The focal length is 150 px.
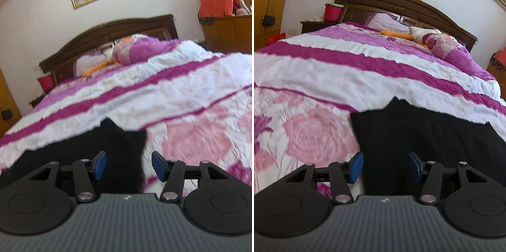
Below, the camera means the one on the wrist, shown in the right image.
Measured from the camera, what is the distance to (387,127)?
9.87 inches

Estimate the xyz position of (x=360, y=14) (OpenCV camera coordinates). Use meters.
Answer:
(-0.267, -1.400, 1.427)

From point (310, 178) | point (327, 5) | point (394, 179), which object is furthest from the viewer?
point (327, 5)

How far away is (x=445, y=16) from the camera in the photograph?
1408 millimetres

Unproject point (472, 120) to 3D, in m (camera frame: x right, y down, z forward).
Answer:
(0.272, -0.014, 0.365)

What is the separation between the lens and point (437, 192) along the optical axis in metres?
0.06

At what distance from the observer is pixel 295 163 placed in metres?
0.15

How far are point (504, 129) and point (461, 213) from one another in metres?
0.52

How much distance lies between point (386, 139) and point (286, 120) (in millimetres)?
165

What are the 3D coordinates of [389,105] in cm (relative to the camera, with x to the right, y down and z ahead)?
(1.9, -4.2, 30.0)

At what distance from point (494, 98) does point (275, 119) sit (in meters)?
1.09

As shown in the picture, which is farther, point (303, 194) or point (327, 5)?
point (327, 5)

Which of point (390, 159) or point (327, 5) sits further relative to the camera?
point (327, 5)

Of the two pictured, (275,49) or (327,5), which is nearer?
(275,49)

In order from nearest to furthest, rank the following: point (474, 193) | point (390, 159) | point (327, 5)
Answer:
point (474, 193) → point (390, 159) → point (327, 5)

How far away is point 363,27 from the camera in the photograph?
4.317 feet

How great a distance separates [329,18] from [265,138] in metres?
1.89

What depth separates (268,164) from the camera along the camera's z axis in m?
0.14

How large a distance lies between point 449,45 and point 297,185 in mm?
1179

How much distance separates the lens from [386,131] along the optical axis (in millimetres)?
243

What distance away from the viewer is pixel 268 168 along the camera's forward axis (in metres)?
0.14

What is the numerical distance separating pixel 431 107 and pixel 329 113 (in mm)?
236

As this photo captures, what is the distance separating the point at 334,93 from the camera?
284 mm
